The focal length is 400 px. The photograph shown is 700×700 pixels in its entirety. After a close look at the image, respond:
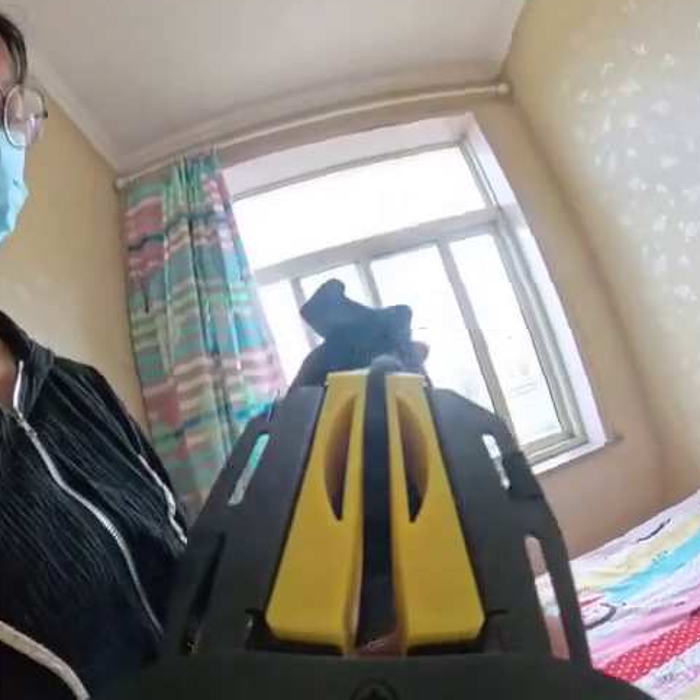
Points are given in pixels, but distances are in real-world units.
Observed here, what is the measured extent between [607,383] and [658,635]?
1767mm

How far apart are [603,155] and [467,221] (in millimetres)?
1053

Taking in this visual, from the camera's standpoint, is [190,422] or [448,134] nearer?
[190,422]

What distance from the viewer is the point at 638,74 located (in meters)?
1.476

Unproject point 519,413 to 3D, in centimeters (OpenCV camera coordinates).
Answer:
(113.1, 41.2, 252.8)

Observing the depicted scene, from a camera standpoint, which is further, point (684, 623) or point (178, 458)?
point (178, 458)

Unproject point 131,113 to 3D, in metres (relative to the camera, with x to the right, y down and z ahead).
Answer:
(-1.504, -1.639, 2.321)

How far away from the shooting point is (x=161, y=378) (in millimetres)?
2207

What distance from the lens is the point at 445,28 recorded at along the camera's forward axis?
2342mm

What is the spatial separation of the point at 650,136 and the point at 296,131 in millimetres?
2251

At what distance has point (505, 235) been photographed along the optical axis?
2.698 metres

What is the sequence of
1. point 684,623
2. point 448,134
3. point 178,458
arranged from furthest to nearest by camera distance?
point 448,134 → point 178,458 → point 684,623

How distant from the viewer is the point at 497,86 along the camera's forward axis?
2680 millimetres

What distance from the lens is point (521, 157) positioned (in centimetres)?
262.8

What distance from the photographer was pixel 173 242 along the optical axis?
7.776 feet

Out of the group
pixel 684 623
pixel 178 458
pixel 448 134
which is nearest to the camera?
pixel 684 623

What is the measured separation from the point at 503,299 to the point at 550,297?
0.348 metres

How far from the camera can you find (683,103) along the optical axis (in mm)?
1294

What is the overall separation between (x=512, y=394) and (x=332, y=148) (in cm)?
216.5

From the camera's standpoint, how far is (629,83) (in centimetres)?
156.1

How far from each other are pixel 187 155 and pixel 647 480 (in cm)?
379.4

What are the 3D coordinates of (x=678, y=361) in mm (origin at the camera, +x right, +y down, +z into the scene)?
(1849, 26, 1829)
